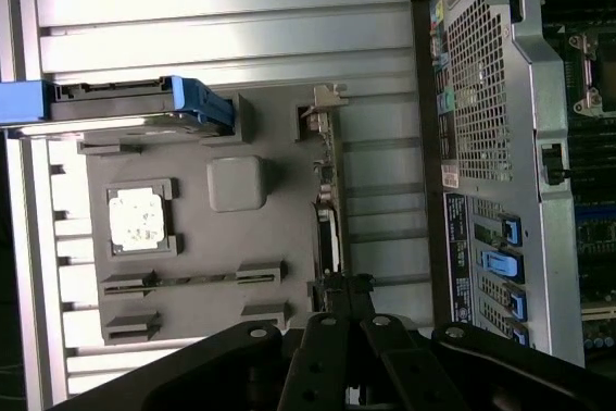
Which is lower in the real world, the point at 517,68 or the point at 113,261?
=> the point at 113,261
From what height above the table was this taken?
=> approx. 14.4 in
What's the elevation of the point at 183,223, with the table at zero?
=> approx. 0.0 in
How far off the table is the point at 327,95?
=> approx. 4.7 in
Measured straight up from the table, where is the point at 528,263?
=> approx. 5.6 in
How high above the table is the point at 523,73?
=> approx. 6.1 in
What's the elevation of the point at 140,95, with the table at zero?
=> approx. 6.0 in
